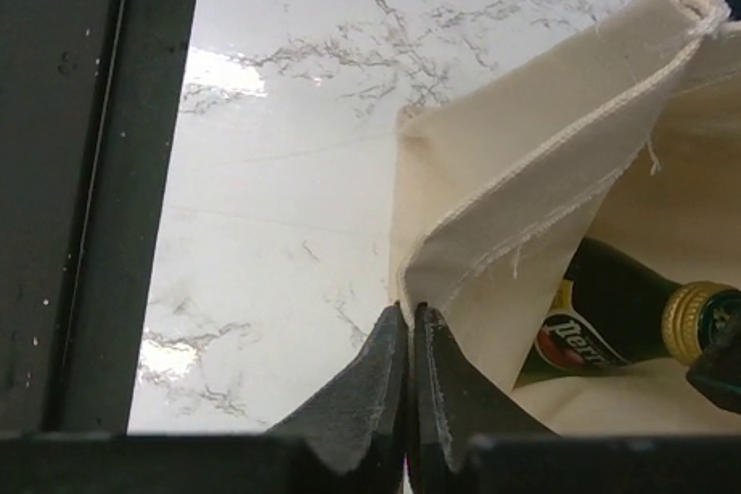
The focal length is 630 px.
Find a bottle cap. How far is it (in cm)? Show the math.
Location: (688, 332)
Edges: (668, 350), (718, 283)
Apparent span = sqrt((718 - 668)^2 + (350 - 283)^2) = 84 px
Actual span ≈ 2.6 cm
Distance from the camera = focal length * actual span / apparent span = 630 * 2.6 / 84 = 19.5 cm
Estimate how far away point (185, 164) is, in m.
0.330
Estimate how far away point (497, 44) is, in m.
0.374
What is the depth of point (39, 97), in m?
0.310
